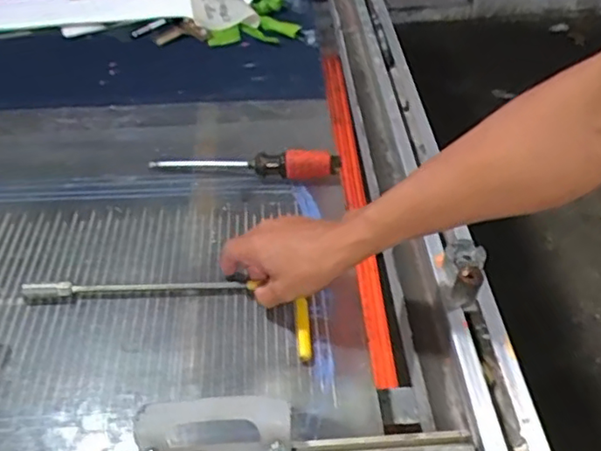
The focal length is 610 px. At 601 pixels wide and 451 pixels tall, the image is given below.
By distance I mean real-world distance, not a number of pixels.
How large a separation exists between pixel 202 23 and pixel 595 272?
3.904 ft

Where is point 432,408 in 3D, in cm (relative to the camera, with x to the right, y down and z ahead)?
(11.3, 15.6, 52.2)

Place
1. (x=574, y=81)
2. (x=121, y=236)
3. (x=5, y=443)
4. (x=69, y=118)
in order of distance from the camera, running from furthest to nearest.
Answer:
1. (x=69, y=118)
2. (x=121, y=236)
3. (x=5, y=443)
4. (x=574, y=81)

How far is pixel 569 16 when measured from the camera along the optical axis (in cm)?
249.0

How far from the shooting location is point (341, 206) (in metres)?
0.726

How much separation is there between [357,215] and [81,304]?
28.1 cm

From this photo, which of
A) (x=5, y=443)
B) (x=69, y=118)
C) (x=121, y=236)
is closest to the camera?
(x=5, y=443)

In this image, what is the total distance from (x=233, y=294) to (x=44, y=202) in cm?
25.5

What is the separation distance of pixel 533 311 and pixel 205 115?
106.2cm

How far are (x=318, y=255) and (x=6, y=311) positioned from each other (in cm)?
30.6

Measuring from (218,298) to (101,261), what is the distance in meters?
0.129

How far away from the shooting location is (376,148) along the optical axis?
78.2 cm

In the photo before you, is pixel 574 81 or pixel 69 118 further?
pixel 69 118

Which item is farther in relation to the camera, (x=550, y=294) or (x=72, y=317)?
(x=550, y=294)

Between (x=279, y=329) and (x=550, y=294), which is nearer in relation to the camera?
(x=279, y=329)

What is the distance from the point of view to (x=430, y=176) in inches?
19.34

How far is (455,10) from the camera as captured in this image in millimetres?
2474

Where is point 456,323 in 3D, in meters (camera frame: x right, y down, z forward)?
(0.142, 0.089, 0.556)

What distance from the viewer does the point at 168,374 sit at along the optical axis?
54.9 centimetres

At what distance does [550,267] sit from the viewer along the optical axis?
5.170 feet

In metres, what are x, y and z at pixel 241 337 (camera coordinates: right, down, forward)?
(-0.055, 0.105, 0.573)

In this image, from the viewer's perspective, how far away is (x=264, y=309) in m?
0.590

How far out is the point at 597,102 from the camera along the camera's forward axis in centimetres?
39.8
